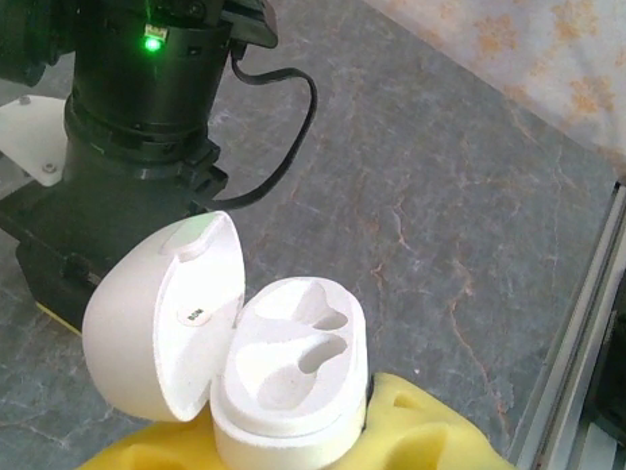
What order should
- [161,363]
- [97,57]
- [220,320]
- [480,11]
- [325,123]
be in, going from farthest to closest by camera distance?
[480,11]
[325,123]
[97,57]
[220,320]
[161,363]

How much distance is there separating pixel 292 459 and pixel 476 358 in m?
0.36

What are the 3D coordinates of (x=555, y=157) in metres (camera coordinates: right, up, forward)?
(0.275, 0.089, 0.619)

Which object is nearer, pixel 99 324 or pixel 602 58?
pixel 99 324

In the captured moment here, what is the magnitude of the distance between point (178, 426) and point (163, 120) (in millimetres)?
147

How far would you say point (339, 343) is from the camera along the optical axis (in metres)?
0.08

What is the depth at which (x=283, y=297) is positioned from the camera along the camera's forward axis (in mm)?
91

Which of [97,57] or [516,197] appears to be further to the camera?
[516,197]

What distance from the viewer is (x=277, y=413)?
6.5 cm

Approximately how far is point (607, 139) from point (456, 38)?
0.23 metres

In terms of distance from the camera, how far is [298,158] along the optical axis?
46.7 cm

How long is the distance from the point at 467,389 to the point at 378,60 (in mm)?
399

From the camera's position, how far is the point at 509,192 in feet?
1.79

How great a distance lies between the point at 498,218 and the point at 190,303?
1.562 feet

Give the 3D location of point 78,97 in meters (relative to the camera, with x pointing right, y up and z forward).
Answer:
(-0.091, 0.053, 0.199)

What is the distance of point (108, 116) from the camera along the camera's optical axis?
7.65 inches

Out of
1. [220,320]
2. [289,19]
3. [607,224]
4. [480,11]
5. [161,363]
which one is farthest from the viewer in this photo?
[480,11]

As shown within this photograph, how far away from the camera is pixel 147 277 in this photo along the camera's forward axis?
67 millimetres

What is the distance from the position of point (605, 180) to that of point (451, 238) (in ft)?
0.89

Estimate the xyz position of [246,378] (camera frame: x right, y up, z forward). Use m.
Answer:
(-0.009, -0.019, 0.071)

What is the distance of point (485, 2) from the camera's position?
683mm

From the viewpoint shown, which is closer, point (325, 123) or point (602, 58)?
point (325, 123)

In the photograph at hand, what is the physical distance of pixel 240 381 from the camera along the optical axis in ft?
0.23
